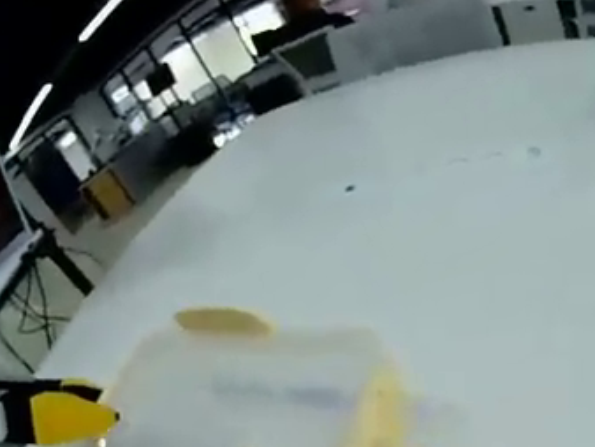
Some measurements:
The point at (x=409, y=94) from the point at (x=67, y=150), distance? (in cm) 565.5 cm
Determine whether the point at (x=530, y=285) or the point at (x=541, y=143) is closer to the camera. The point at (x=530, y=285)
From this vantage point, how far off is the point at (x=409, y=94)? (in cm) 64.2 cm
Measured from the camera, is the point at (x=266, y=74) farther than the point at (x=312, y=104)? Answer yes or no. Yes
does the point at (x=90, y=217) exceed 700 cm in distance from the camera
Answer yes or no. No
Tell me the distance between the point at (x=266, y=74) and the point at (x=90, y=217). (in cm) 319.1 cm
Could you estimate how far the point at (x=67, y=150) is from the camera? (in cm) 484.2 cm
